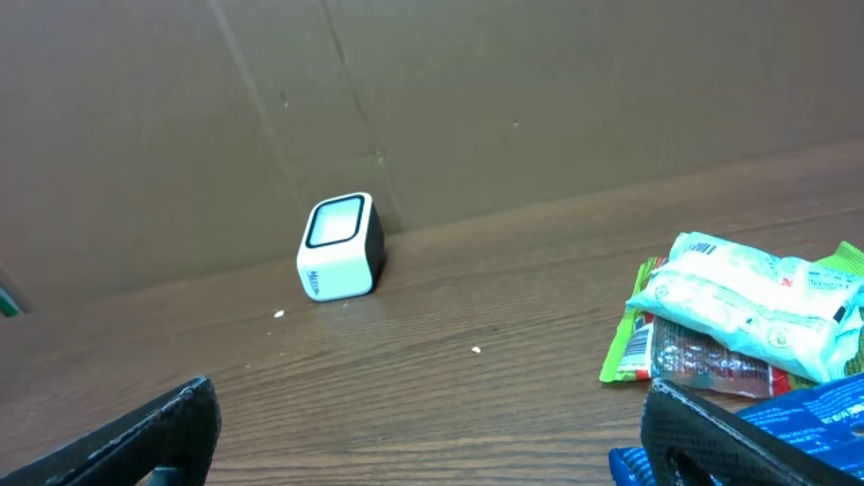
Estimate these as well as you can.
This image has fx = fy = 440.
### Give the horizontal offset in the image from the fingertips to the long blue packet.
Right 17.4 centimeters.

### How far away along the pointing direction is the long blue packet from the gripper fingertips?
7.4 centimeters.

